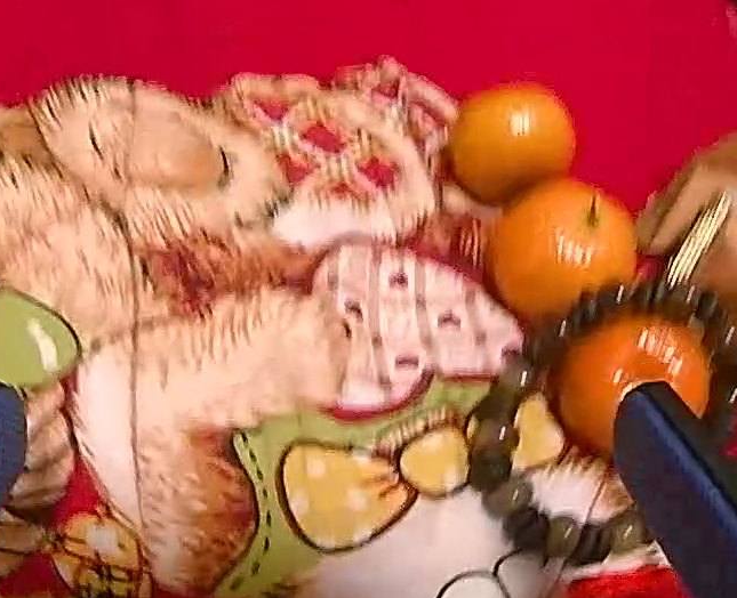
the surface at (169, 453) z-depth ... 15.2 cm
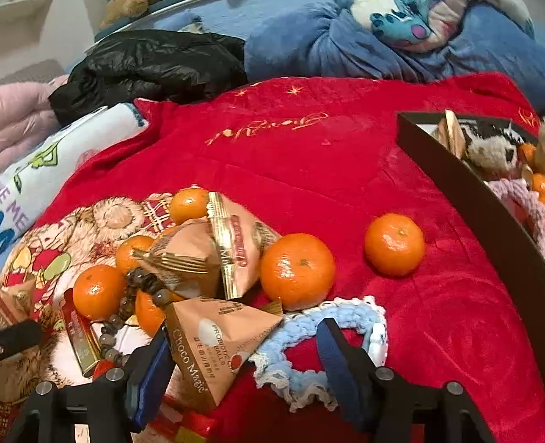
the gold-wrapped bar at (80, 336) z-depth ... 12.7 cm
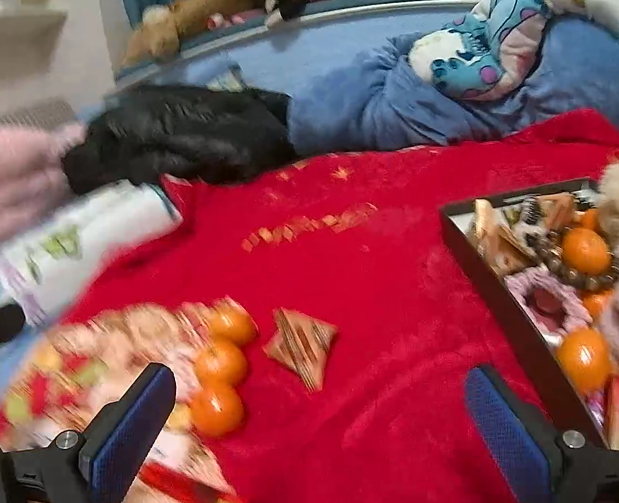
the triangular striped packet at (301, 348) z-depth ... 22.8 cm
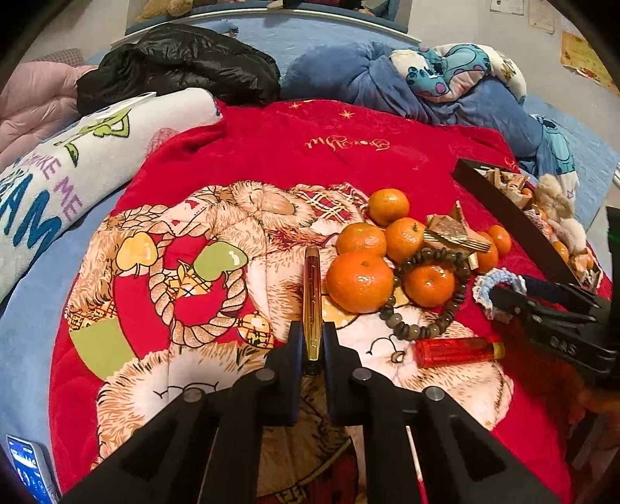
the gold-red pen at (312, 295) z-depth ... 12.8 cm
